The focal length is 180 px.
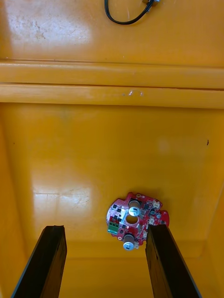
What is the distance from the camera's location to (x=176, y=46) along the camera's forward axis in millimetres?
197

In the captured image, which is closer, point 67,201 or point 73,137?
point 73,137

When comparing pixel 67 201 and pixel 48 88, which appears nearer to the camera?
pixel 48 88

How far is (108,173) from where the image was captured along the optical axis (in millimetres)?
252

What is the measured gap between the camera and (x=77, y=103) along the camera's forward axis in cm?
15.4

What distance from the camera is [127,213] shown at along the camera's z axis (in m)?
0.266

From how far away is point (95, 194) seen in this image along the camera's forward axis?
0.868ft

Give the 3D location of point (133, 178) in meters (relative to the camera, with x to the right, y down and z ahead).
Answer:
(0.036, 0.048, 0.256)

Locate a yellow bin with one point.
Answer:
(56, 153)

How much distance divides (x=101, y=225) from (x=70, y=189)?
0.081m

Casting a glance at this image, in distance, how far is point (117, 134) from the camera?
23.2cm

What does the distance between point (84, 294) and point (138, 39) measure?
1.172 ft

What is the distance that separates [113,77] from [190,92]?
0.214 ft

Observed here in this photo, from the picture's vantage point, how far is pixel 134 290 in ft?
0.914

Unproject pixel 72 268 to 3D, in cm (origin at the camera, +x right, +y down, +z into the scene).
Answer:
(-5.8, 20.8, 30.4)

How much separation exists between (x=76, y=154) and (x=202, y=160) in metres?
0.170

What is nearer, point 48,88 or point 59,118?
point 48,88

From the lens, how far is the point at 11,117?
22.1cm
